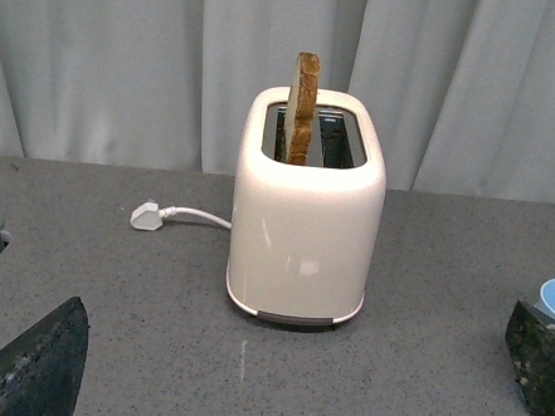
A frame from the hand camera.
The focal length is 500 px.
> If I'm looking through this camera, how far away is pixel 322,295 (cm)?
I'd say 45cm.
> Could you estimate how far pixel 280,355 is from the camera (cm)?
Somewhere near 45cm.
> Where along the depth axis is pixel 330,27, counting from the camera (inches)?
24in.
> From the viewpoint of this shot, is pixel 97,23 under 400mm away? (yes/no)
No
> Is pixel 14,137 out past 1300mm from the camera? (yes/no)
No
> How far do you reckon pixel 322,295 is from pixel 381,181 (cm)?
Close to 12cm.
